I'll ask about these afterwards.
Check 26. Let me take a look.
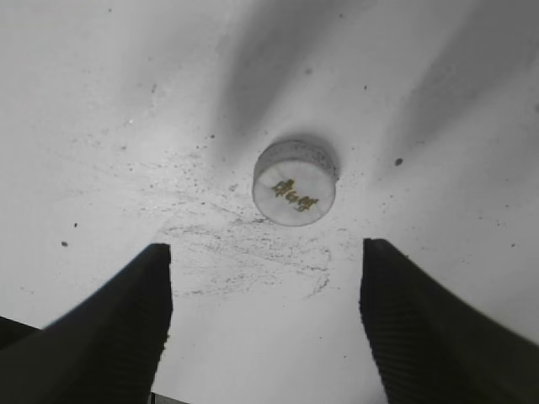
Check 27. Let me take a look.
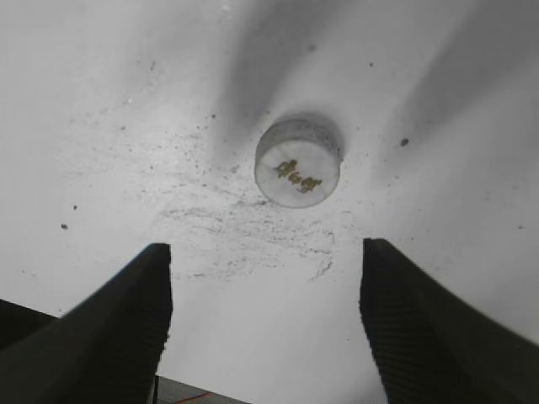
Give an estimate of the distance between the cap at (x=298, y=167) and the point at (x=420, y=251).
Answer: 6.9 cm.
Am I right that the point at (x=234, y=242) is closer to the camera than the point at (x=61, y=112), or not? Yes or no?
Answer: No.
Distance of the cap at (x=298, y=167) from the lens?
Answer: 13.3 cm.
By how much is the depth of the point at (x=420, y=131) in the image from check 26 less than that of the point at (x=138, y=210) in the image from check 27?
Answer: 3.0 cm.
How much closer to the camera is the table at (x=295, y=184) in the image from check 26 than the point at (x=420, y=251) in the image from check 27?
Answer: 3.0 cm.
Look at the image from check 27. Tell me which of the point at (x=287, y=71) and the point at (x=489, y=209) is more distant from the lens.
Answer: The point at (x=489, y=209).
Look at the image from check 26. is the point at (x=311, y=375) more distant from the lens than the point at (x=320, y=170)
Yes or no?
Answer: Yes.
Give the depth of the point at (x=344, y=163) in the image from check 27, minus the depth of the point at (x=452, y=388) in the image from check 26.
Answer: 7.7 cm.
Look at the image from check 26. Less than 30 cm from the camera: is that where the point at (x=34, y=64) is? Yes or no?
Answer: Yes.
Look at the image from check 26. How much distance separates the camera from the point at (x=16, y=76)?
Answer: 13.5 cm.
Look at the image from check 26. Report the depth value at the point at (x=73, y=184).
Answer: 15.8 cm.
